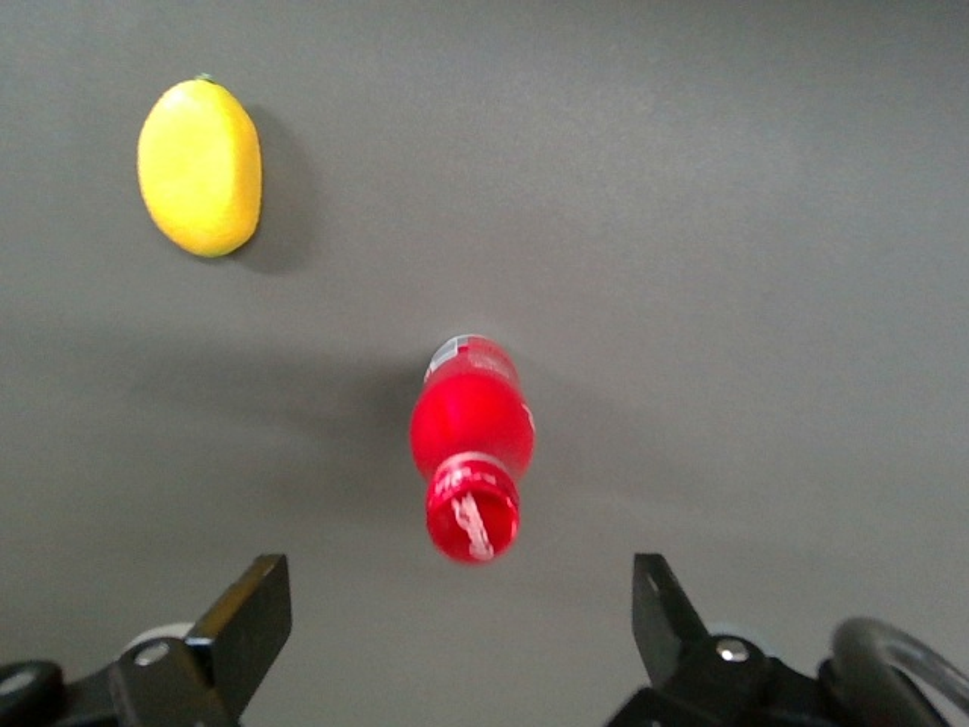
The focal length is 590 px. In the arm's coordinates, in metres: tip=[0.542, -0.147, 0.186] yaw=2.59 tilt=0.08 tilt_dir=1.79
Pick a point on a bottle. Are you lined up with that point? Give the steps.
Bottle: at (471, 444)
Spot straight below the gripper: (454, 543)
Error right in the image ≈ 0.006 m
Error up in the image ≈ 0.019 m
Image right, in the arm's axes = (cos(yaw), sin(yaw)) = (cos(2.59), sin(2.59)) = (-0.852, 0.524)
Image up, in the arm's axes = (-sin(yaw), cos(yaw)) = (-0.524, -0.852)
Move = error right * image right + error up * image up = 0.006 * (-0.852, 0.524) + 0.019 * (-0.524, -0.852) = (-0.015, -0.013) m
Target = tip + move = (0.542, -0.147) + (-0.015, -0.013) = (0.527, -0.160) m
Length of the move = sqrt((-0.015)^2 + (-0.013)^2) = 0.01985 m
Lined up (within 0.02 m)? 0.01985 < 0.02, so yes
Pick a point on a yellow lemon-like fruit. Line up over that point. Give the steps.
Yellow lemon-like fruit: at (202, 165)
Spot straight below the gripper: (454, 543)
Error right in the image ≈ -0.113 m
Error up in the image ≈ 0.125 m
Image right, in the arm's axes = (cos(yaw), sin(yaw)) = (cos(2.59), sin(2.59)) = (-0.852, 0.524)
Image up, in the arm's axes = (-sin(yaw), cos(yaw)) = (-0.524, -0.852)
Move = error right * image right + error up * image up = -0.113 * (-0.852, 0.524) + 0.125 * (-0.524, -0.852) = (0.031, -0.166) m
Target = tip + move = (0.542, -0.147) + (0.031, -0.166) = (0.573, -0.313) m
Length of the move = sqrt(0.031^2 + (-0.166)^2) = 0.169 m
Already lined up (within 0.02 m)? 0.169 >= 0.02, so no
